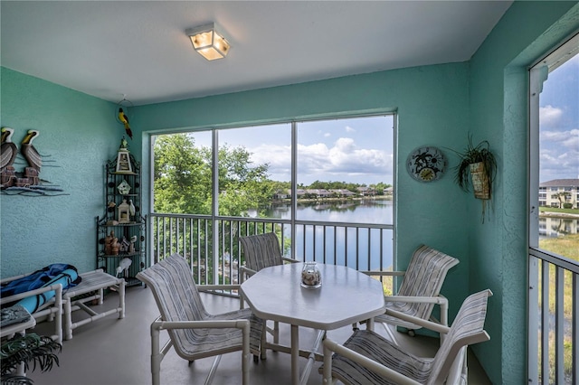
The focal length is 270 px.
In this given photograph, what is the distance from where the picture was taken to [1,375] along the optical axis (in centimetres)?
151

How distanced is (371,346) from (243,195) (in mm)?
2426

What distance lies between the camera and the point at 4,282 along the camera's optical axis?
2.65m

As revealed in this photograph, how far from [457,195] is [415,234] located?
53cm

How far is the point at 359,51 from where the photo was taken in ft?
7.83

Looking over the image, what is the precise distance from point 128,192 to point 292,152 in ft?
8.02

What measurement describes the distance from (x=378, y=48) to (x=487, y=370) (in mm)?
2731

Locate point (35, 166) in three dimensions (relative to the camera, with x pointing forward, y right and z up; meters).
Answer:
(2.97, -2.76, 0.28)

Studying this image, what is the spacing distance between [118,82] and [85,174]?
4.18 ft

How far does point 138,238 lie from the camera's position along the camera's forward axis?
4000 mm

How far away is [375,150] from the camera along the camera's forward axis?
297 cm

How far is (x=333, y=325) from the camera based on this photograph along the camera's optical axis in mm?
1400

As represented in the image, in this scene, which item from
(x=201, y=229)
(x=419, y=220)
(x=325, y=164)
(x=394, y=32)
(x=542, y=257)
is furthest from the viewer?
(x=201, y=229)

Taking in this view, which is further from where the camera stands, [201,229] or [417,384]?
[201,229]

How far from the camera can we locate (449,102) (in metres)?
2.58

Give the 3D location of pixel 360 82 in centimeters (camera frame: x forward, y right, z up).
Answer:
(286, 75, 115)

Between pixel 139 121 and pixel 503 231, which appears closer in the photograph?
pixel 503 231

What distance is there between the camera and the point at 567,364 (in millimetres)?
1589

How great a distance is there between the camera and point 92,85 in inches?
126

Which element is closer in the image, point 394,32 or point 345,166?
point 394,32

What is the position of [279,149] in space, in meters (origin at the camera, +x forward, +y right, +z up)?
(3.38, -0.13, 0.53)

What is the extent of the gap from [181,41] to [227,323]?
2162 mm

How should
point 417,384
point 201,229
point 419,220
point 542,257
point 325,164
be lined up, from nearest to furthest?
point 417,384
point 542,257
point 419,220
point 325,164
point 201,229
